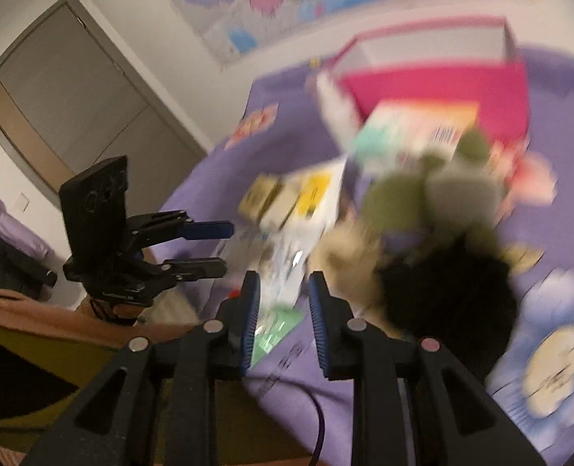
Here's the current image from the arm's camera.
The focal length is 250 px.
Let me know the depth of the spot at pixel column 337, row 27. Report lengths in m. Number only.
0.377
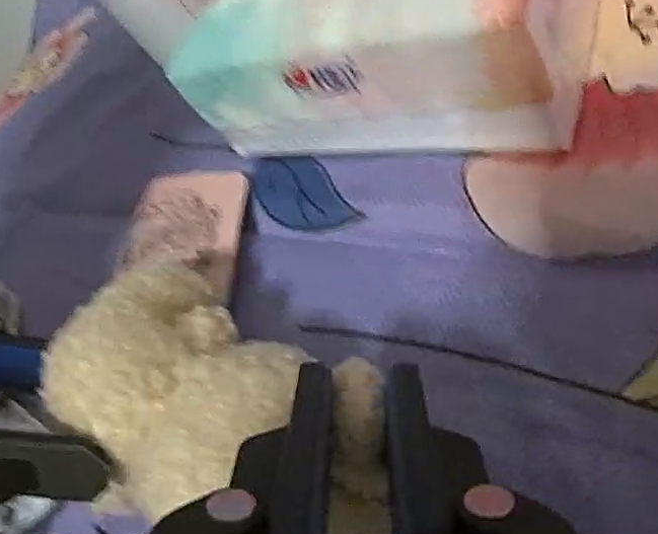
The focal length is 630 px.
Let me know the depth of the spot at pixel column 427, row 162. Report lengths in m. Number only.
0.180
